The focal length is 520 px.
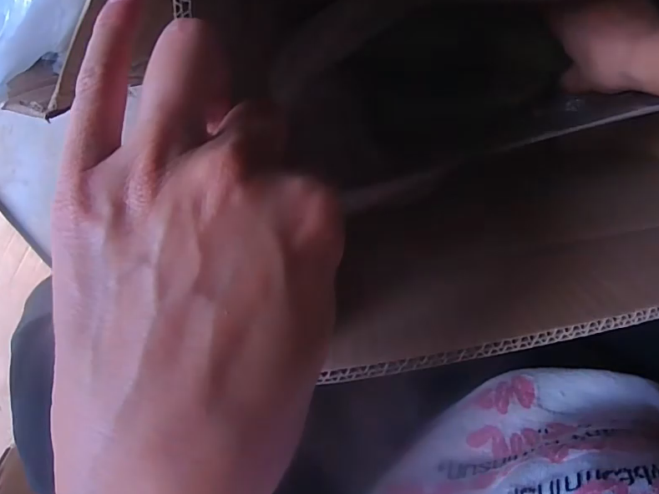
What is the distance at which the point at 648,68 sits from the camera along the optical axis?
0.242m

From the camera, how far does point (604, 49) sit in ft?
0.905

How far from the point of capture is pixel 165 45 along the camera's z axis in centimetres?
12.2

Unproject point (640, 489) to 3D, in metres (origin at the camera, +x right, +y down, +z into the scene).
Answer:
(0.123, 0.104, 0.168)

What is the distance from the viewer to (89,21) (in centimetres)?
33.3

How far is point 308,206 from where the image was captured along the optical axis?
0.396 ft

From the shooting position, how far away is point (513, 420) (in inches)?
11.66

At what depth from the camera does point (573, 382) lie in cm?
31.3

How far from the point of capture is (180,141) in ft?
0.397

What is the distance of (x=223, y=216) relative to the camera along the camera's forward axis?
112mm
